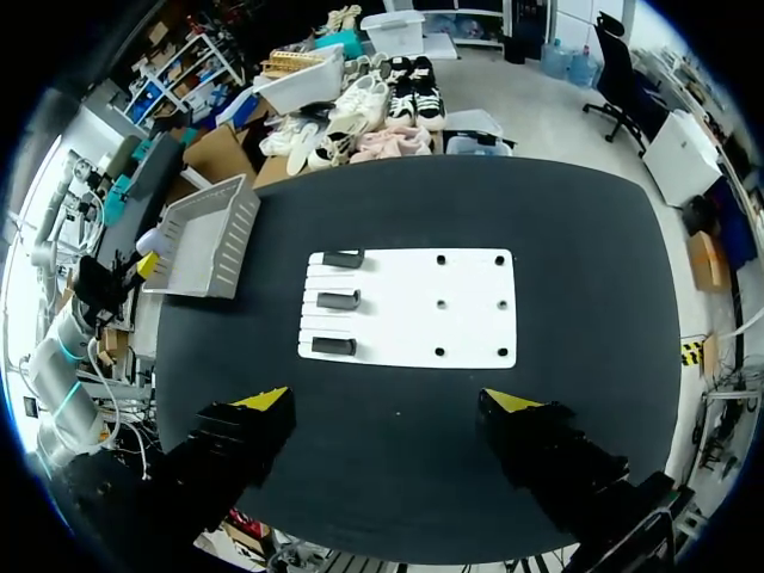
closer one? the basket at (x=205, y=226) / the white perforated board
the white perforated board
